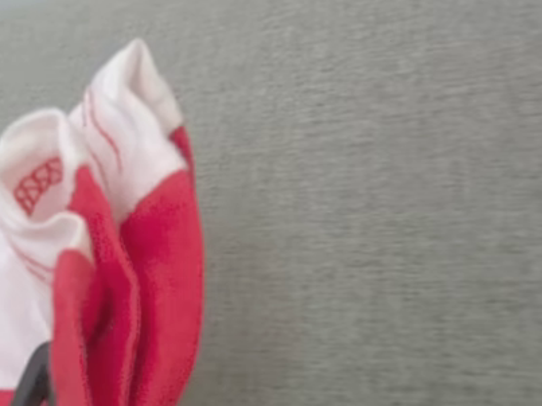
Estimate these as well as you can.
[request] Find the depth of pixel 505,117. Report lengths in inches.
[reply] 7.2 inches, roughly.
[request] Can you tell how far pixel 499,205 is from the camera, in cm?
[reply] Looks like 16.8 centimetres.
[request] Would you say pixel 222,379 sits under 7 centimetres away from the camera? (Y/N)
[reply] N
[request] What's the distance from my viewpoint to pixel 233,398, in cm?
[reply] About 14.6 centimetres.
